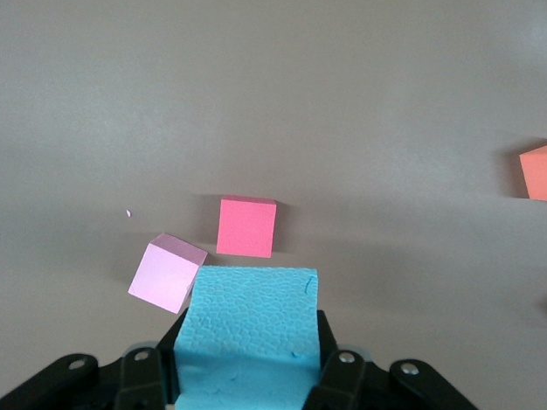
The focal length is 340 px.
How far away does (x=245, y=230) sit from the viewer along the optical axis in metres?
0.371

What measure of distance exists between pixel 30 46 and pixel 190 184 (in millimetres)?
238

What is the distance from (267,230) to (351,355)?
0.261 meters

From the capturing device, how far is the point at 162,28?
0.397 m

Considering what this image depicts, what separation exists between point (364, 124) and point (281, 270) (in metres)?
0.312

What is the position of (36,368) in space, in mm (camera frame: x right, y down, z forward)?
(-308, 212, 435)

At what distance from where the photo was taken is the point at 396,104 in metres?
0.423

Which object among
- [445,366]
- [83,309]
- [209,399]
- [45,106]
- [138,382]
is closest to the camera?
[138,382]

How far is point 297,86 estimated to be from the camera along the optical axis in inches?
16.29

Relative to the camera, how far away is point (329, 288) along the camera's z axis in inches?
17.54

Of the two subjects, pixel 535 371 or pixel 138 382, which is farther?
pixel 535 371

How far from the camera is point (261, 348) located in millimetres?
123

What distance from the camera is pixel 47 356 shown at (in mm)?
434

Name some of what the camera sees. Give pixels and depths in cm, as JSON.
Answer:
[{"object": "orange block", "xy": [538, 171], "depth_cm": 41.8}, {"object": "red block", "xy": [245, 226], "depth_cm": 37.1}, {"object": "pink block", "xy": [166, 272], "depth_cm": 37.1}, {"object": "light blue block", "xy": [252, 327], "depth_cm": 13.2}]

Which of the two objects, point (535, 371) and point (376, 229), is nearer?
point (376, 229)

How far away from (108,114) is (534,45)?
0.535 metres

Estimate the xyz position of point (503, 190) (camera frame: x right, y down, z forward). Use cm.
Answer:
(30.5, -2.0, 44.4)

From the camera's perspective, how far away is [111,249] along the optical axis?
423 millimetres
